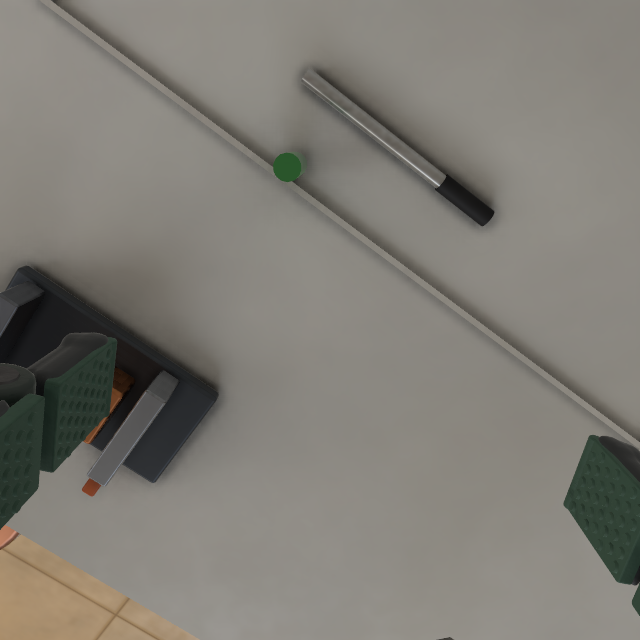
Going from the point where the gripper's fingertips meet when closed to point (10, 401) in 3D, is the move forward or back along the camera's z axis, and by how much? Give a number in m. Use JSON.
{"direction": "back", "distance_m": 0.046}

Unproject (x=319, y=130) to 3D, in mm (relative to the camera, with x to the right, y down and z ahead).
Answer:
(0, -123, 375)

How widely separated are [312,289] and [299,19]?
172mm

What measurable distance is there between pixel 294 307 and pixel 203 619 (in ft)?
0.948

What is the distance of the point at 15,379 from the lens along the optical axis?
127mm

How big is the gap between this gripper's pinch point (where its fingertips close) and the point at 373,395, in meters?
0.261

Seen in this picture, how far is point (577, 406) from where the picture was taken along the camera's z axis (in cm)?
42.5

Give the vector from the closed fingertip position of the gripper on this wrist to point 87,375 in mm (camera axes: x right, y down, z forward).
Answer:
(-67, -16, -23)

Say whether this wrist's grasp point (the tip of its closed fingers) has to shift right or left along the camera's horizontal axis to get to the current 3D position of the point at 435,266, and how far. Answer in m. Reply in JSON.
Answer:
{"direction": "right", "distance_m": 0.072}

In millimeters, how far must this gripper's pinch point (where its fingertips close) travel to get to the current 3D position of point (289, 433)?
277

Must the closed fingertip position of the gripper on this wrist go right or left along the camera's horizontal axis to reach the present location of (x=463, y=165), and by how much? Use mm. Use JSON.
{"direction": "right", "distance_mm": 86}

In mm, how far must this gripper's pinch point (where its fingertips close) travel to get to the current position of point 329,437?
276

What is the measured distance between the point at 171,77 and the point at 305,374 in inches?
8.66

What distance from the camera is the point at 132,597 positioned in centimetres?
48.8

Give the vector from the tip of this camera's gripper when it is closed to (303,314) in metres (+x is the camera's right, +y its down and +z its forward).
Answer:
(-0.020, -0.034, 0.242)

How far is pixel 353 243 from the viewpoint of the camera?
15.57 inches

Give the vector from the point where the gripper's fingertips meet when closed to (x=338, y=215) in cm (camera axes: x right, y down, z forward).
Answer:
(0.4, -10.1, 22.1)

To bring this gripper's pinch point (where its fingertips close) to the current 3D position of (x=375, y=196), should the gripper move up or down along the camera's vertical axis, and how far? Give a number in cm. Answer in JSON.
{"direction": "up", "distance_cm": 11.3}

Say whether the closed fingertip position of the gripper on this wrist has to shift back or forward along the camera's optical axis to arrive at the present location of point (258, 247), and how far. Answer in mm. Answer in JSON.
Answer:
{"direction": "forward", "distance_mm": 229}

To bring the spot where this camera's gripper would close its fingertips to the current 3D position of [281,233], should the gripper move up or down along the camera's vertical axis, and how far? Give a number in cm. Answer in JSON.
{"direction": "up", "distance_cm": 9.0}
